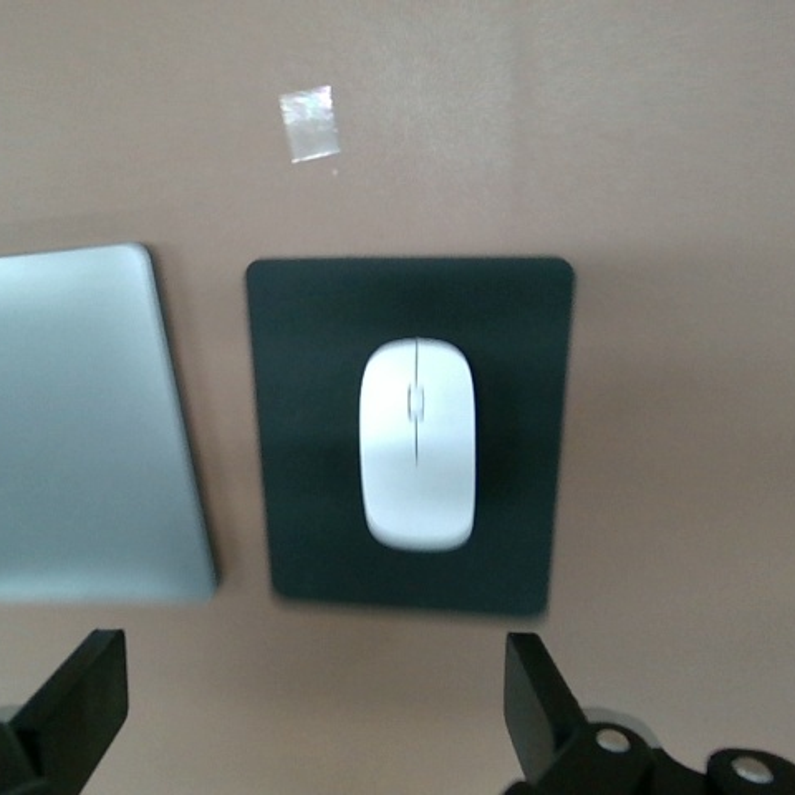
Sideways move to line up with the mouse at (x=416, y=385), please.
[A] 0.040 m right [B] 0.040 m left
A
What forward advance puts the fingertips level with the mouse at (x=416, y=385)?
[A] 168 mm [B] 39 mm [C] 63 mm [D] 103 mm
A
